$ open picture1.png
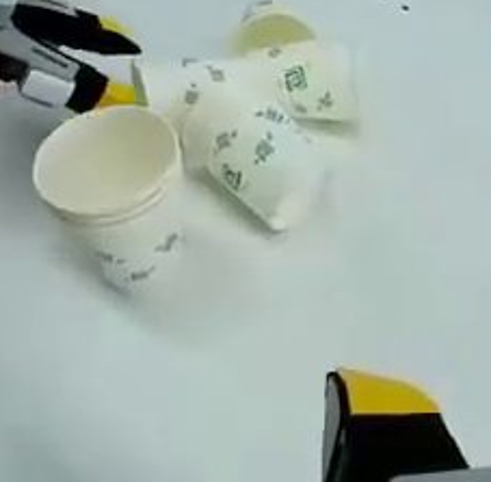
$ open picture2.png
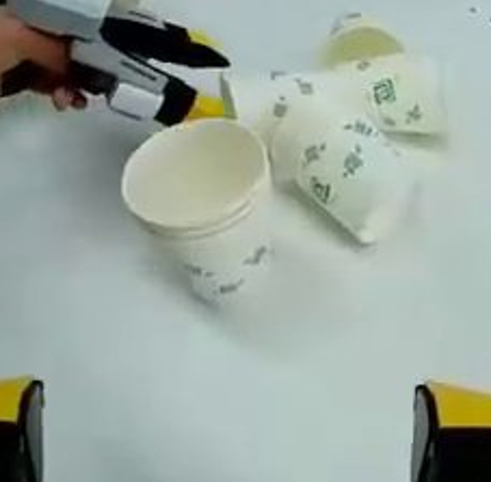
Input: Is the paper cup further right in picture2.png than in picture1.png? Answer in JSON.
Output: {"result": "yes"}
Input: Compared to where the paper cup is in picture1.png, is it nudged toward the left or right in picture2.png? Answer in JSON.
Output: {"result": "right"}
